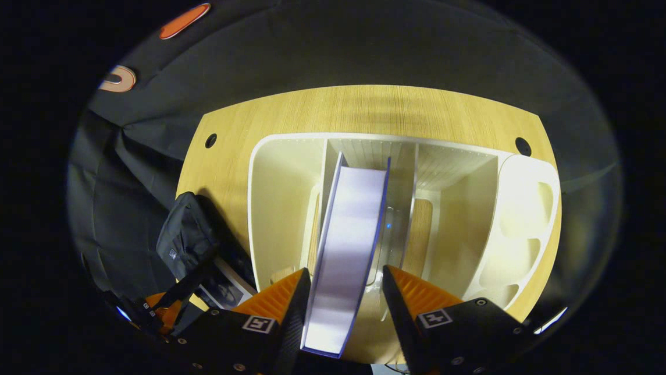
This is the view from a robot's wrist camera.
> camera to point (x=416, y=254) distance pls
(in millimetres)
I'd say 273 millimetres.
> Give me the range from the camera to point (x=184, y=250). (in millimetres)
305 millimetres from the camera.
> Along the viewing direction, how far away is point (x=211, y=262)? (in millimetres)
That's 324 millimetres.
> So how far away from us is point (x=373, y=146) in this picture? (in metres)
The camera is 0.158 metres from point (x=373, y=146).
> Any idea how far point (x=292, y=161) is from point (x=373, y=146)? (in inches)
They're about 4.2 inches apart.
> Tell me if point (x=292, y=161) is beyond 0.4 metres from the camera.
nope
